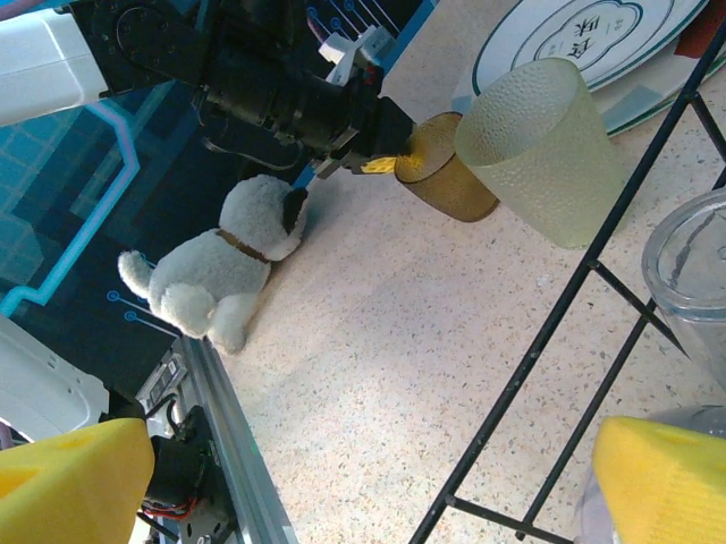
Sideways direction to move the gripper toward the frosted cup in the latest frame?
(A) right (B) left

A

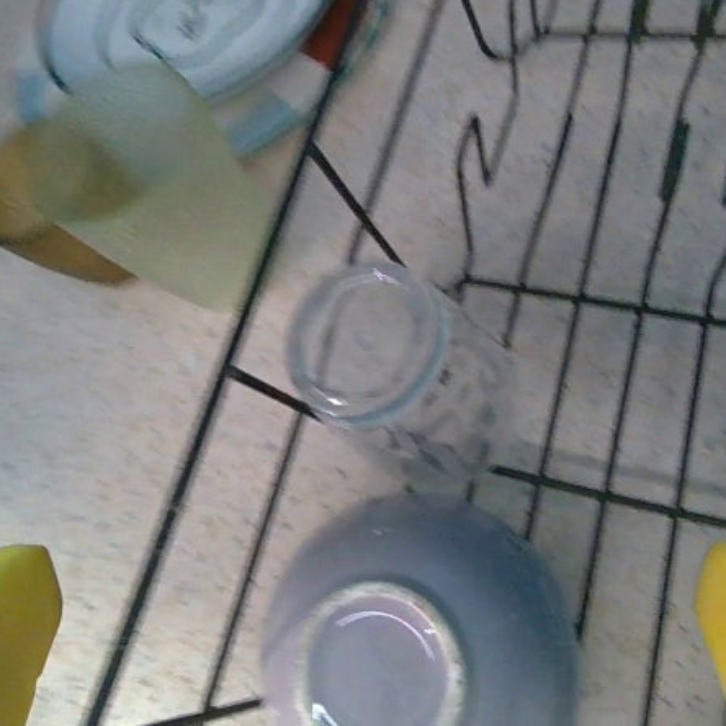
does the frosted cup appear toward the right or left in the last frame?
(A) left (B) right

A

